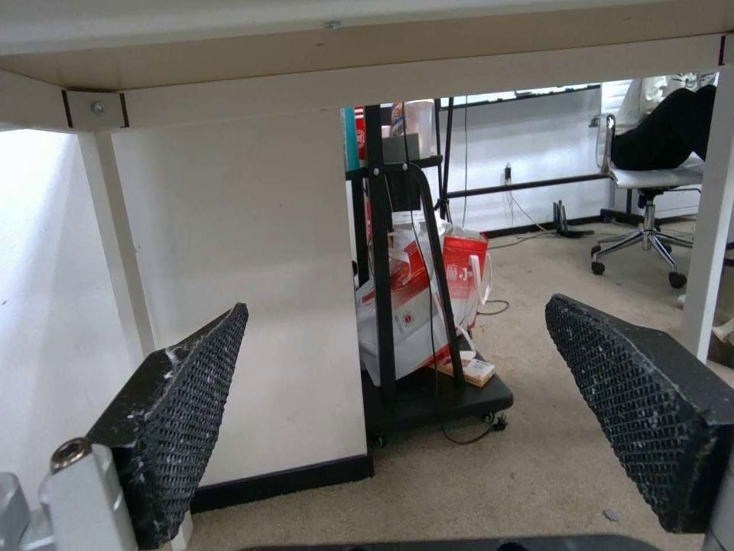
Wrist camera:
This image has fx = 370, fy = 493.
Measured from the camera, the black cart near [414, 382] is 44.1 inches away.
Measured from the camera, pixel [513, 497] is 33.4 inches away.
Measured from the camera, pixel [628, 143] is 74.1 inches away.
Measured from the camera, pixel [410, 456] is 38.8 inches away.
